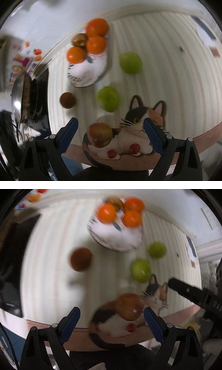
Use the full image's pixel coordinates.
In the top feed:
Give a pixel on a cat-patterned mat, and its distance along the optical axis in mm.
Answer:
(138, 125), 200 mm

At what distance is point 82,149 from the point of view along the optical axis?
0.257m

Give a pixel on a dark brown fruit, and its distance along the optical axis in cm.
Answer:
(68,100), 24.9 cm

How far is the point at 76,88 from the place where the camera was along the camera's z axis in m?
0.291

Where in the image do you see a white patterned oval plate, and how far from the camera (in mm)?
[86, 75], 269 mm

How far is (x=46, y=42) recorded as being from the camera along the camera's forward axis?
0.295 meters

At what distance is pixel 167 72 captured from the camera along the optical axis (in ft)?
0.602

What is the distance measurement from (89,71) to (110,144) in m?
0.233

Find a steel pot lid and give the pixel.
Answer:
(18, 100)

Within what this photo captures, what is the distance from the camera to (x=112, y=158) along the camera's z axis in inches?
8.38

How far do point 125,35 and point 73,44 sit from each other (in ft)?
0.606

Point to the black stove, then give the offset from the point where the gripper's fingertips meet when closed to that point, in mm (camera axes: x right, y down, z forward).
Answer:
(41,89), offset (-432, -70, 283)

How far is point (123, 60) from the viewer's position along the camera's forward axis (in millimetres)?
177

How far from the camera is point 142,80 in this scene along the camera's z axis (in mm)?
209

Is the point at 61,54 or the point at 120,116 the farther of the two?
the point at 61,54

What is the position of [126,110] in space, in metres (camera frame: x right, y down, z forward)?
(0.043, 0.040, 0.217)

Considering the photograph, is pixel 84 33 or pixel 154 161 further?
pixel 84 33

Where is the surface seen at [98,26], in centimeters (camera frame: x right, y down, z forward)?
(-3.8, -21.7, 20.7)

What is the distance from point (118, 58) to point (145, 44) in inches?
3.91

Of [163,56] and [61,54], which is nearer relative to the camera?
[163,56]

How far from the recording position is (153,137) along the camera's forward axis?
7.6 centimetres

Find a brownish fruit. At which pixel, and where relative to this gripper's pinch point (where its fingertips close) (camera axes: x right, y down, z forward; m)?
[79,40], offset (-0.107, -0.227, 0.112)

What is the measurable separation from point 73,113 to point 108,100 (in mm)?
168
